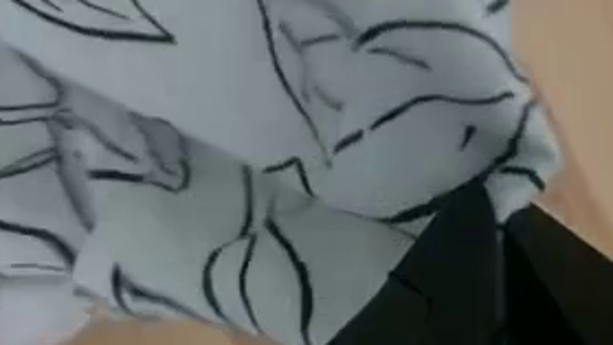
Kindly provide the distance between the surface at [45, 227] and the surface at [27, 187]. (in inches)
0.3
Estimate how far from the lens the surface at [5, 88] is. (in inches)
6.0
Relative to the camera, is the surface at [574, 102] farther off than the surface at [157, 234]? Write 1 for yes and 0 for no.
1
is the surface at [506, 308] nearer to camera compared to the surface at [45, 227]
Write 1 for yes and 0 for no.
1
